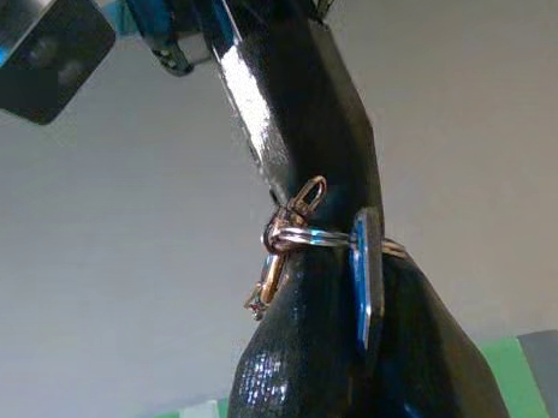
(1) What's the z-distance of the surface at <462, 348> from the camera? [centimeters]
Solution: 6.7cm.
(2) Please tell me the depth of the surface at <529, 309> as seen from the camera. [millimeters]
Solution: 524mm.
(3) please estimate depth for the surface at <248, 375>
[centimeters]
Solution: 6.5cm.
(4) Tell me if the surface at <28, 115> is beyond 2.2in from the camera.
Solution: Yep.
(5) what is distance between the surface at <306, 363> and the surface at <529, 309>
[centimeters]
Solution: 54.7cm.
